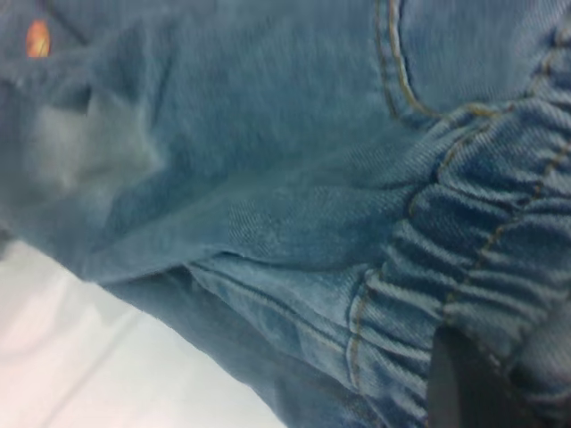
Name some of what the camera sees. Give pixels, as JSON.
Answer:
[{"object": "waistband", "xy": [482, 267]}, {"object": "denim", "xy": [201, 319]}]

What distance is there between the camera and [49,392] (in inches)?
15.17
